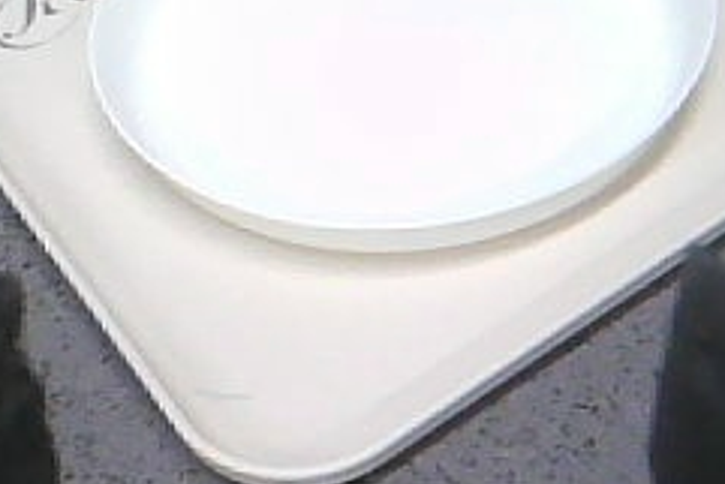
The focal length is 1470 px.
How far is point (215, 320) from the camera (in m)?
0.375
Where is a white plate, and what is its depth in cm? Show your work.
Position in the image: (386, 37)
Opposite edges: (91, 39), (711, 39)
Size in pixels = 711 - 91 = 620 px
Real size ≈ 18.0 cm
Depth = focal length × real size / size in pixels = 1470 × 18.0 / 620 = 42.7 cm
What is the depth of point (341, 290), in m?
0.378
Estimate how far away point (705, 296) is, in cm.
10.8
